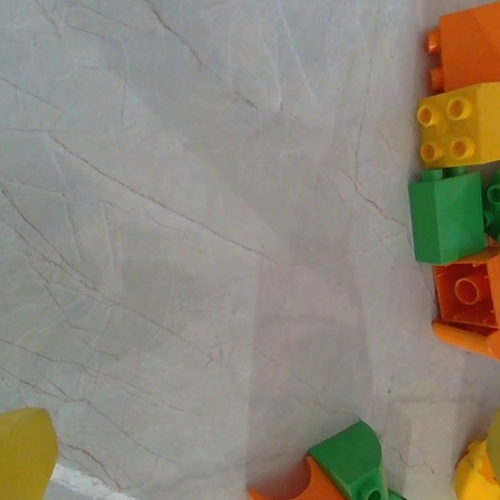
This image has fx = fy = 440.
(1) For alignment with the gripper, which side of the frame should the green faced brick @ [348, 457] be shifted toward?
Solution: left
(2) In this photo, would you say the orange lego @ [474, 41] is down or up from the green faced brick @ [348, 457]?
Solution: up
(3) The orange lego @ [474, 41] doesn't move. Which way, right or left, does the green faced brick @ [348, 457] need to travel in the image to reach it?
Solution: right
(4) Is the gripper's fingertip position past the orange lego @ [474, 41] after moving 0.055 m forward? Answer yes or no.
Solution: no
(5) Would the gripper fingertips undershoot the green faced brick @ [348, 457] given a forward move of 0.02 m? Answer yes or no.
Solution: yes
